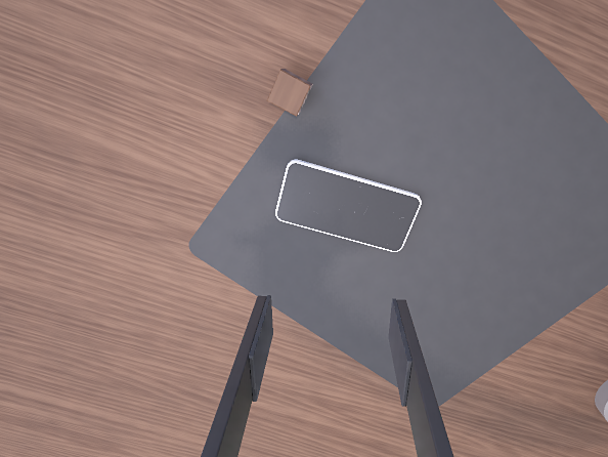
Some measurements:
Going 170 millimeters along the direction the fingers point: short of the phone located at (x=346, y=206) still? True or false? true
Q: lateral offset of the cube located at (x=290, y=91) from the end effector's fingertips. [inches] 1.5 inches to the left
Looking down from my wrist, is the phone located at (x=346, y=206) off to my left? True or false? false
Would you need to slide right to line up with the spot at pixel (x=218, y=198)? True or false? false
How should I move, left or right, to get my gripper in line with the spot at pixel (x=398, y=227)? right
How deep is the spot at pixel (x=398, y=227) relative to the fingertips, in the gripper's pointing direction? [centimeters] 22.3 centimeters
